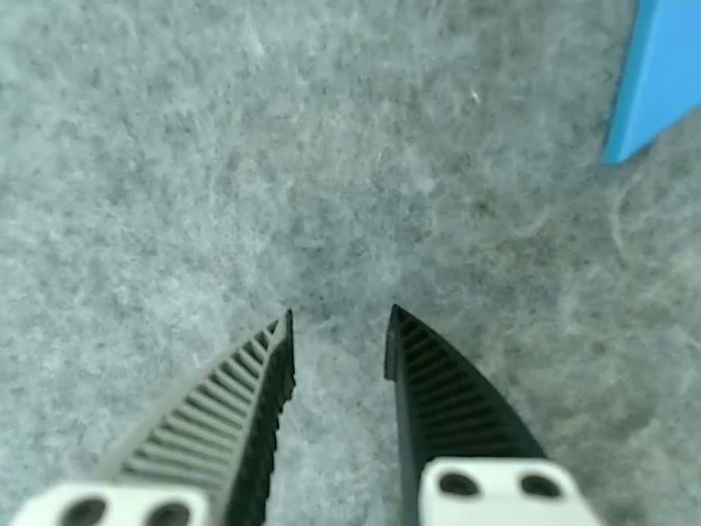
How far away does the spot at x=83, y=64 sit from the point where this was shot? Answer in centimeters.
about 12 cm
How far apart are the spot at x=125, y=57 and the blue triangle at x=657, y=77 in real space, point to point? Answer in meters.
about 0.12 m
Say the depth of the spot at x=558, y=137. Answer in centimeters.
about 12 cm
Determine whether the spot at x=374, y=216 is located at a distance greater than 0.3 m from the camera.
no
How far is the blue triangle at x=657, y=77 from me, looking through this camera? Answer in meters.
about 0.11 m
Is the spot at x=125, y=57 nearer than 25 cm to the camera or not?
yes
